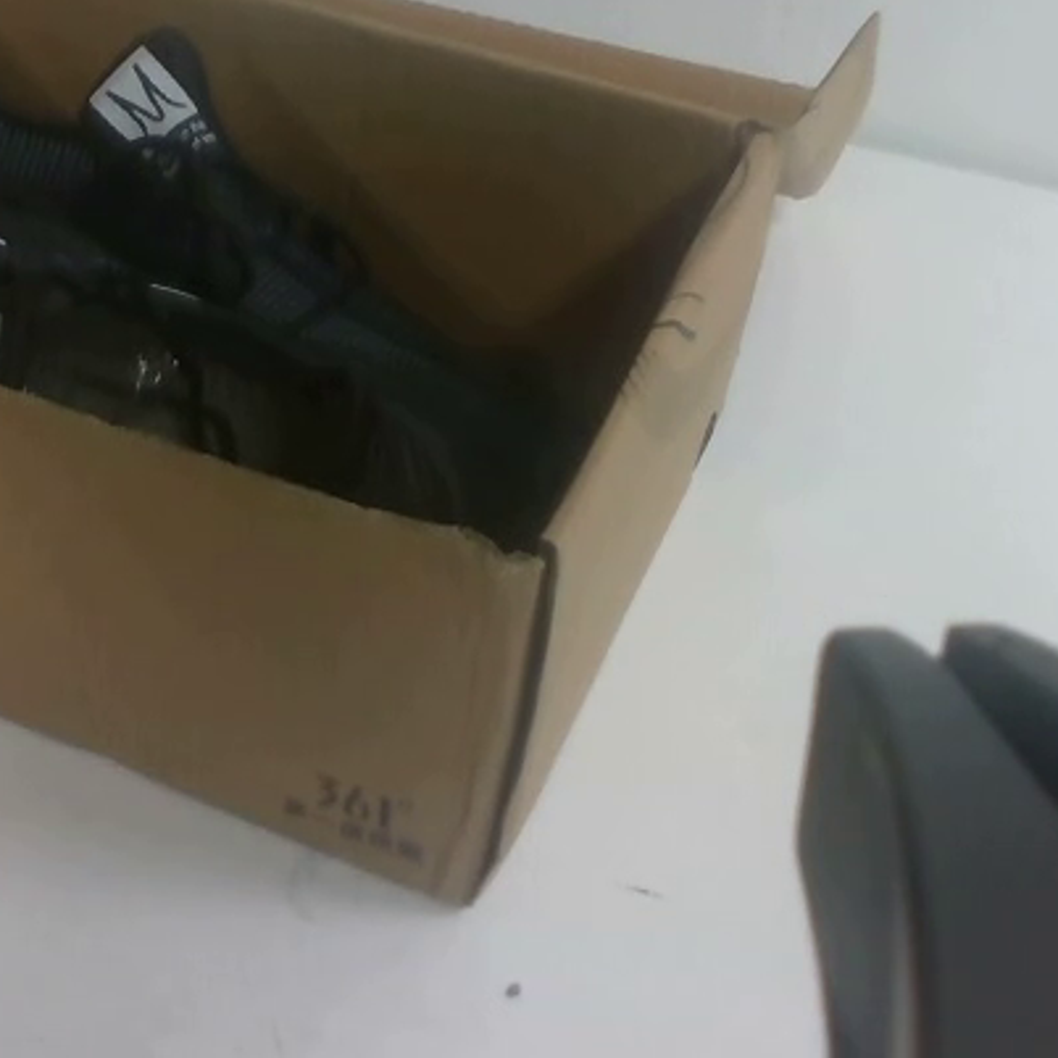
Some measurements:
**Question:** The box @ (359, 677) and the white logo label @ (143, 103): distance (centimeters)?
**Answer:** Approximately 21.1 centimeters

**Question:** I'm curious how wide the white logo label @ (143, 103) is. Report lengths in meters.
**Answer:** Approximately 0.025 meters

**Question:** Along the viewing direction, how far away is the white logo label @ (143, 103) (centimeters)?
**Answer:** Approximately 48.3 centimeters

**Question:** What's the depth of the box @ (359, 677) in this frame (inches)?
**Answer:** Approximately 14.0 inches

